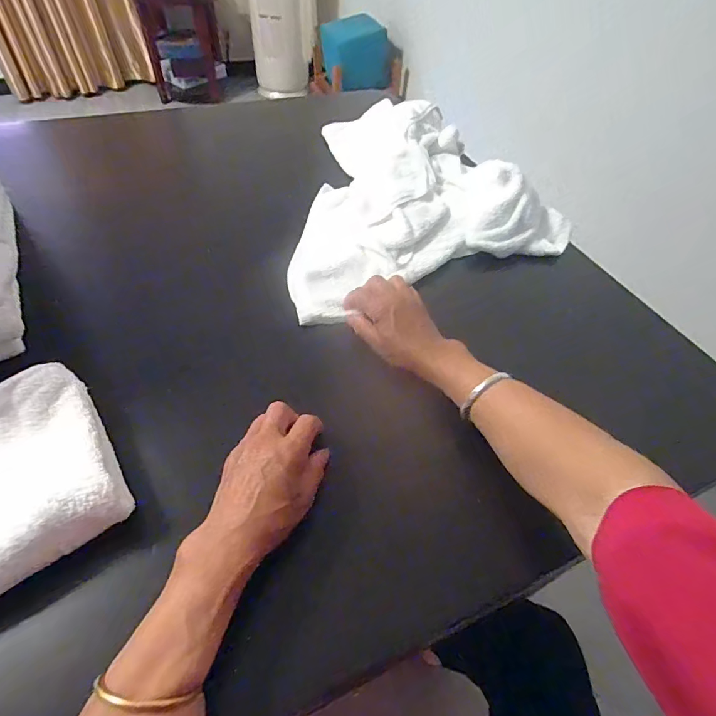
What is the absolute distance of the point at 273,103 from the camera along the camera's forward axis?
2175 mm

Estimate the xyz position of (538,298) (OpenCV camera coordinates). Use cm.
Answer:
(26.8, -8.8, 62.8)

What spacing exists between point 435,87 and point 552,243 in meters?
1.984

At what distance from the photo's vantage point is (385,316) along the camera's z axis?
455mm

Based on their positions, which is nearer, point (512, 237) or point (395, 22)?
point (512, 237)

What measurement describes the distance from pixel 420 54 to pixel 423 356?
234.4 cm

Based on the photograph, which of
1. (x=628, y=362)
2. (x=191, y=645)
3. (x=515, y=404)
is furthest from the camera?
(x=628, y=362)

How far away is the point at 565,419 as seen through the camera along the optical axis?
0.334 metres

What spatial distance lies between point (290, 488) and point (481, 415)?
7.05 inches

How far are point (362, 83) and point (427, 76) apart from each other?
344mm

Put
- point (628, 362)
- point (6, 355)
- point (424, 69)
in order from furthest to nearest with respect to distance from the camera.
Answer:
point (424, 69) → point (628, 362) → point (6, 355)

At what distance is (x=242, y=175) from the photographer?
236.4 centimetres

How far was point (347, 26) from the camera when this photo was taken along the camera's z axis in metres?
2.218

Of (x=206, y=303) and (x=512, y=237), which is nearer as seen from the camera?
(x=512, y=237)

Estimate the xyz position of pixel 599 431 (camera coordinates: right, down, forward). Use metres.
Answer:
(0.181, 0.055, 0.318)

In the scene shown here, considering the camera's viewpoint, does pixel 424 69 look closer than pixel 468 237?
No

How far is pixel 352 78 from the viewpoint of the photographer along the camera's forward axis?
2.230m

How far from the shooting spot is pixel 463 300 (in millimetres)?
662

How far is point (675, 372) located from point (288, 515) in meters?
0.488

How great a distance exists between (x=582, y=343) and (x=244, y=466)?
1.621 ft

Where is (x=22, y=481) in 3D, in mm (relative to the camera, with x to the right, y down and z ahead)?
(-268, 99, 339)

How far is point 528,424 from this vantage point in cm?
33.8

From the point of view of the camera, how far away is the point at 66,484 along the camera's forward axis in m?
0.332
